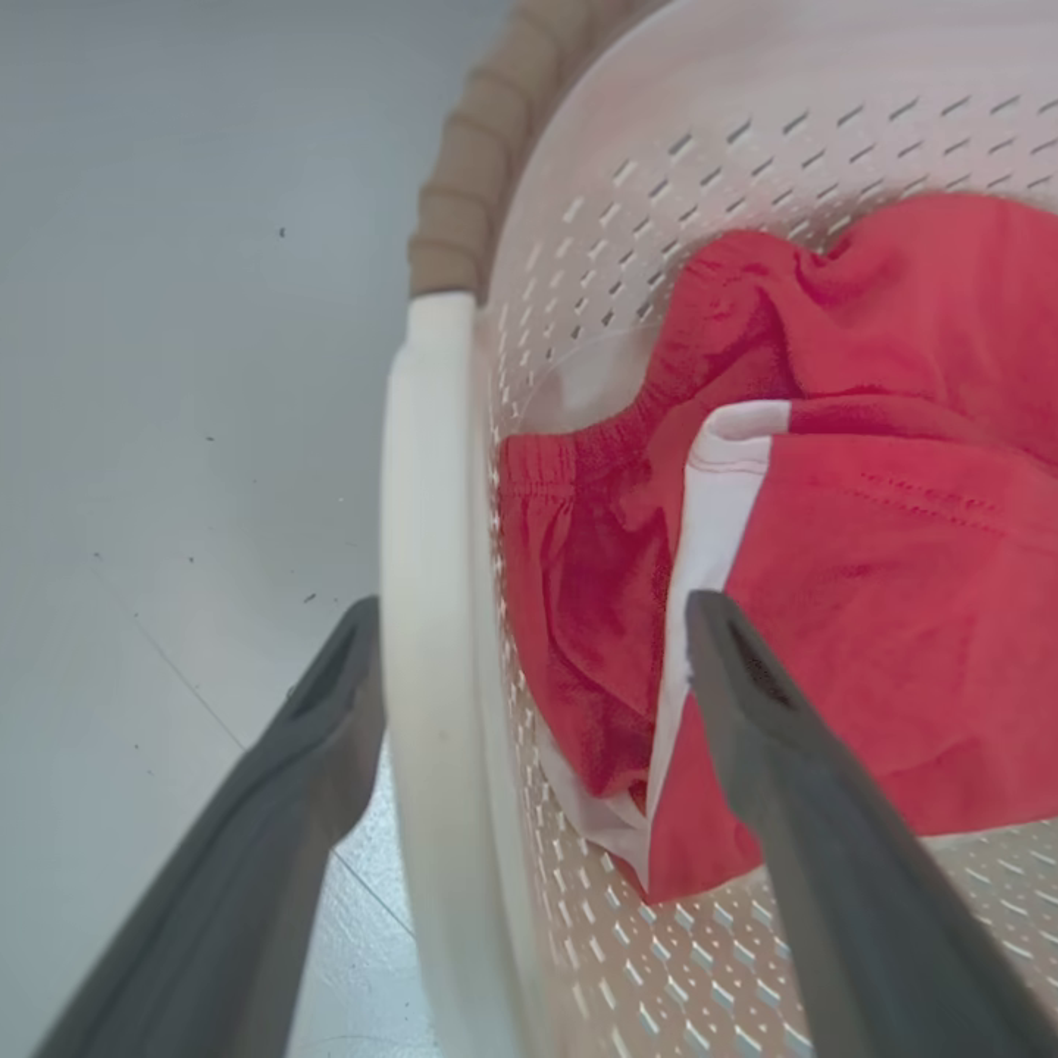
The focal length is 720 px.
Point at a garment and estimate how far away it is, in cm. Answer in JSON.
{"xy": [932, 445], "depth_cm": 15.5}
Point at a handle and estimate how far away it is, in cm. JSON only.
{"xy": [913, 989], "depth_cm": 5.3}
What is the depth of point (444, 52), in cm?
24.1
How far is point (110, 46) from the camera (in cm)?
23.2
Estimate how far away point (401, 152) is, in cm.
24.0
